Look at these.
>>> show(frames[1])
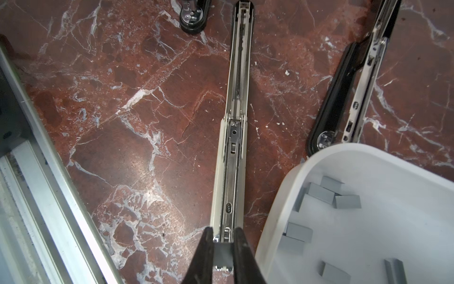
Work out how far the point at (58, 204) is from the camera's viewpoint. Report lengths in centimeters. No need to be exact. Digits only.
19
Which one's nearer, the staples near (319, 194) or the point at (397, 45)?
staples near (319, 194)
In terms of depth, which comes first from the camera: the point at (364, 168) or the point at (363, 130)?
point at (364, 168)
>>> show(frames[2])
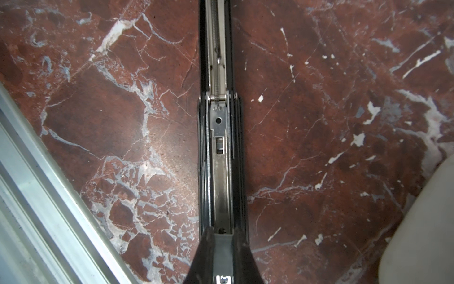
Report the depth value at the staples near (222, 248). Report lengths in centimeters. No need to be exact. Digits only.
8
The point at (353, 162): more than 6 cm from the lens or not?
Yes.
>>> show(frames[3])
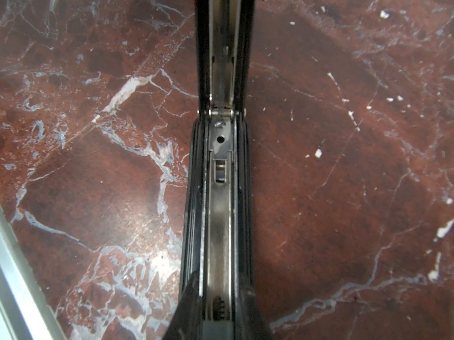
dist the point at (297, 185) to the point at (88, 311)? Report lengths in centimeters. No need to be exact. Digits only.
14
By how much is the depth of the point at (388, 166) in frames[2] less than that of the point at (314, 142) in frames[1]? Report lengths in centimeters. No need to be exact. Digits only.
6
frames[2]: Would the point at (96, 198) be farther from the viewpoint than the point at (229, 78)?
Yes.
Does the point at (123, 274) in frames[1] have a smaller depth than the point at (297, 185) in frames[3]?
No.
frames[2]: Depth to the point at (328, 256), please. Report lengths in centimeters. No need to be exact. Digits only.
13
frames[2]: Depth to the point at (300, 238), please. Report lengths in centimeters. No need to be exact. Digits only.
13
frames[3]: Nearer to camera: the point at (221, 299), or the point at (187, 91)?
point at (221, 299)
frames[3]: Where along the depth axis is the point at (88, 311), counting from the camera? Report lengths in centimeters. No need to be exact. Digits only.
11
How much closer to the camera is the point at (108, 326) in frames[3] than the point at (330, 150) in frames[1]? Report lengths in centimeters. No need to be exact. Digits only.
2
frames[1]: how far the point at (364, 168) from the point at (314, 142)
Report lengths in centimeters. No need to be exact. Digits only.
5
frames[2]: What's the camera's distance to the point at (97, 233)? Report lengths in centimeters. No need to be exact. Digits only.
15
